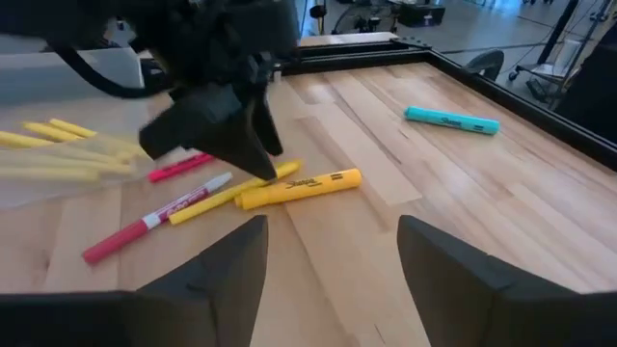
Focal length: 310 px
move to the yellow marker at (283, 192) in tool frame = Left 3 centimetres, down 6 centimetres, forward 17 centimetres.
